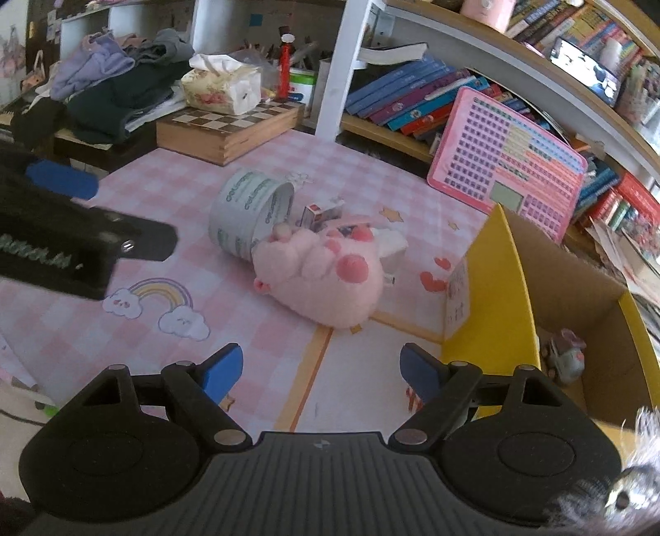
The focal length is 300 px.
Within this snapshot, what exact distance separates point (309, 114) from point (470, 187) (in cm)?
37.6

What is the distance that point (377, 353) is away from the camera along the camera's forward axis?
25.5cm

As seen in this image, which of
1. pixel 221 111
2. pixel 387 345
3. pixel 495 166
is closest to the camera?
pixel 387 345

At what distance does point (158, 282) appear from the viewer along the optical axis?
254mm

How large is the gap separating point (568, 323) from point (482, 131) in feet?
1.222

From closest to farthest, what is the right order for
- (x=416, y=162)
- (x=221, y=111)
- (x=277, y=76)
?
(x=221, y=111) < (x=277, y=76) < (x=416, y=162)

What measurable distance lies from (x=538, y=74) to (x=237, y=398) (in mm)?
750

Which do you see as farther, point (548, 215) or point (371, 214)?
point (548, 215)

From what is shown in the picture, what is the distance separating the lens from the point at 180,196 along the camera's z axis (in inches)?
13.70

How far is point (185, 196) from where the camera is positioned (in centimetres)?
35.1

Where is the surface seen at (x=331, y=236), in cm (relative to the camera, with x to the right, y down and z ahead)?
(1.0, -3.1, 25.0)

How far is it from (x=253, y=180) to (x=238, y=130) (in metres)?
0.214

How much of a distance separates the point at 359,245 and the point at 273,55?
2.378ft

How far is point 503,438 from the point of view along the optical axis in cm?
4.9

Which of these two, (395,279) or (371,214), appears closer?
(395,279)

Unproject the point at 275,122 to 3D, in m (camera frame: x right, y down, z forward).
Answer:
(-0.078, -0.272, 0.501)

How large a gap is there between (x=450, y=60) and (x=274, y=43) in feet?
1.531

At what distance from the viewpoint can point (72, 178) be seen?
0.141 meters

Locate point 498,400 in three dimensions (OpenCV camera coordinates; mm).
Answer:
(52, 37, 73)

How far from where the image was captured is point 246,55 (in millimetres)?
536

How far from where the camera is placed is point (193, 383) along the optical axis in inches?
2.94

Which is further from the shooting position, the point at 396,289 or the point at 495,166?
the point at 495,166

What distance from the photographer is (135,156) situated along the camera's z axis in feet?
1.314
